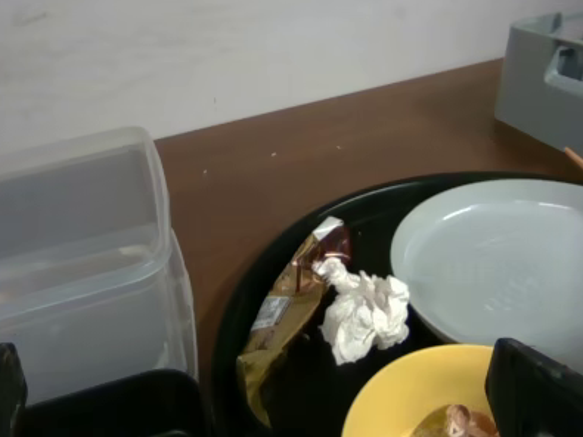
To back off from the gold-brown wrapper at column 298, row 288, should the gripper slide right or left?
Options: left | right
left
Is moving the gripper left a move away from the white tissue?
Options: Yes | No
Yes
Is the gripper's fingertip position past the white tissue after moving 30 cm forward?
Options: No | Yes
Yes
